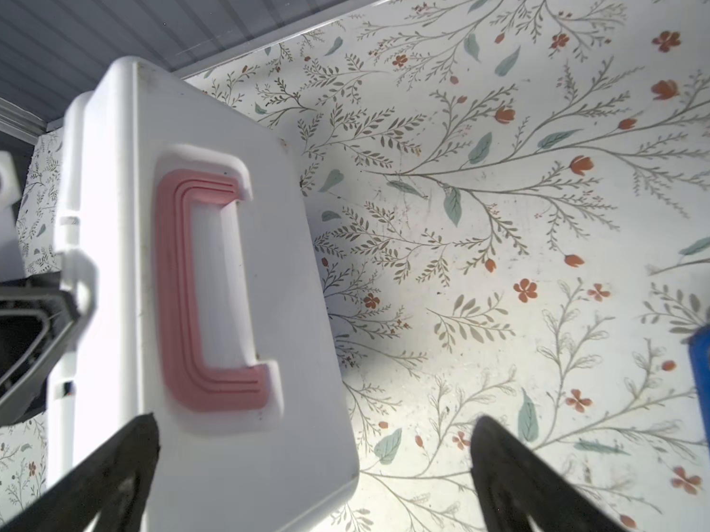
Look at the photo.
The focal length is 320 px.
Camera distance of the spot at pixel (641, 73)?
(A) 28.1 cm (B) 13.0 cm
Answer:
A
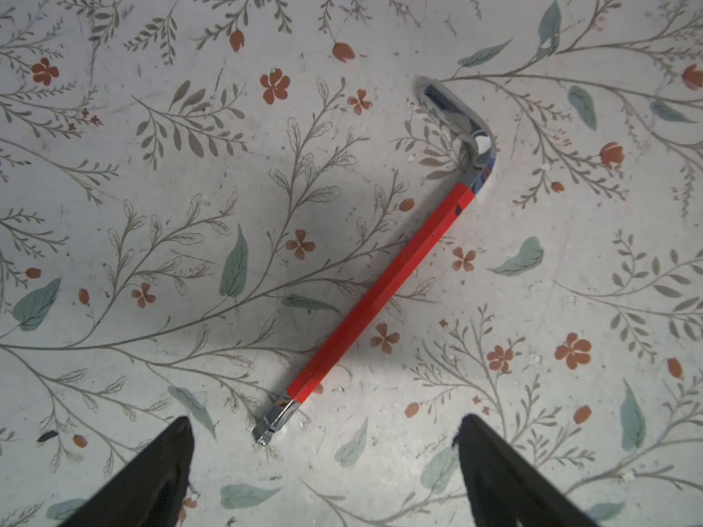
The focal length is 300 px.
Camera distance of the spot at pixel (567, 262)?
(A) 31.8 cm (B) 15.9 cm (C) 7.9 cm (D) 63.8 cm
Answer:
B
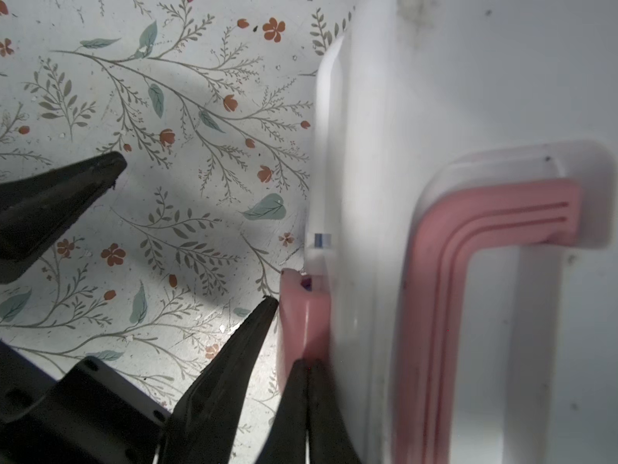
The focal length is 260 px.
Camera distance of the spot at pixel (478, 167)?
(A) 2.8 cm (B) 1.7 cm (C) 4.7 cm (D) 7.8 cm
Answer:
D
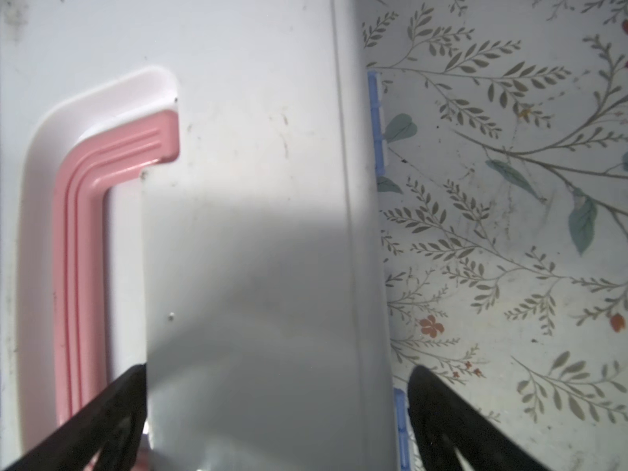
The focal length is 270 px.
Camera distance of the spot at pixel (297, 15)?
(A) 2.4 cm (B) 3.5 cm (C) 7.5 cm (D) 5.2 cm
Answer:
C
